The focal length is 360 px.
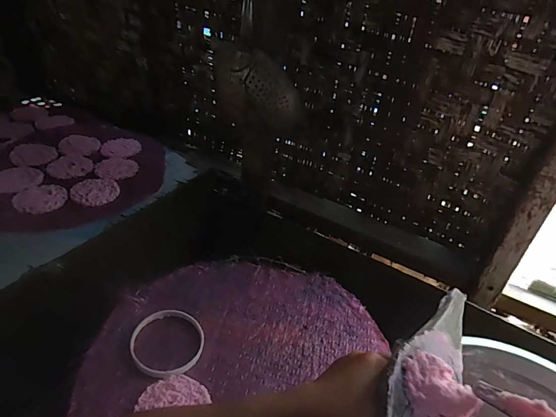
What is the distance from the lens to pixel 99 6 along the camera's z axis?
0.981m

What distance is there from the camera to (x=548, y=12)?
54.0 centimetres

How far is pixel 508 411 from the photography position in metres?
0.202

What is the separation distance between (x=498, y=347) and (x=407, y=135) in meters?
0.413

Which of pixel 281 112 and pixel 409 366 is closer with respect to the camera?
pixel 409 366

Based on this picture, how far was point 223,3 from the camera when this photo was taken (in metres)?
0.778

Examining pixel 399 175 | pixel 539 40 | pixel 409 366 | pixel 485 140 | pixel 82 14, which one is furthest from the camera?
pixel 82 14

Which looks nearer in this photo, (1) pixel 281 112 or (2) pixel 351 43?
(1) pixel 281 112

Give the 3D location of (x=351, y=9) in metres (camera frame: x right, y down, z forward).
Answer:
(0.136, -0.371, 0.678)

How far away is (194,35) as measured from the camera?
82.5 centimetres

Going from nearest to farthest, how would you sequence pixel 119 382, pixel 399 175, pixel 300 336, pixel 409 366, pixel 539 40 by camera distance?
1. pixel 409 366
2. pixel 119 382
3. pixel 300 336
4. pixel 539 40
5. pixel 399 175

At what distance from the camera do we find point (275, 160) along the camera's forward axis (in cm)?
93.4

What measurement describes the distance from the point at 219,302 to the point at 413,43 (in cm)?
56.0

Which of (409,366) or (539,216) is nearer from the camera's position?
(409,366)

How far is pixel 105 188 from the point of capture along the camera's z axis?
0.654 m

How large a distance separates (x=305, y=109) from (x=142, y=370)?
0.617 meters

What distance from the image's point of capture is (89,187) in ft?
2.124

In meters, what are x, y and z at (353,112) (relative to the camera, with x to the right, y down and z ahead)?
(0.160, -0.205, 0.778)

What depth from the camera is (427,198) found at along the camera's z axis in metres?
0.778

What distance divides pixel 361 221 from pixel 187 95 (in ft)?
1.855

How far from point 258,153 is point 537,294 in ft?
2.026

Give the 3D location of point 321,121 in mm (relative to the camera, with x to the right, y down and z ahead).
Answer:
(99, -197, 822)

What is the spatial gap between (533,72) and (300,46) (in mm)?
421
